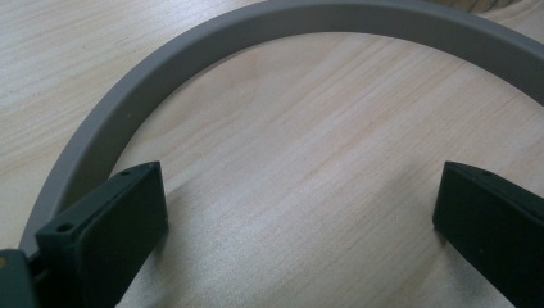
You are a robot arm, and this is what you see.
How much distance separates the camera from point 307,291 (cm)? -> 8.7 centimeters
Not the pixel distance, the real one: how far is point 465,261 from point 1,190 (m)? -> 0.165 meters
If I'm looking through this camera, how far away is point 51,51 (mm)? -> 134 millimeters
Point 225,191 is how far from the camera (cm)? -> 10.2 centimeters
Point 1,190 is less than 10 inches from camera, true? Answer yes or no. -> yes
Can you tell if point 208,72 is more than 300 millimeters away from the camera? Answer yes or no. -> no
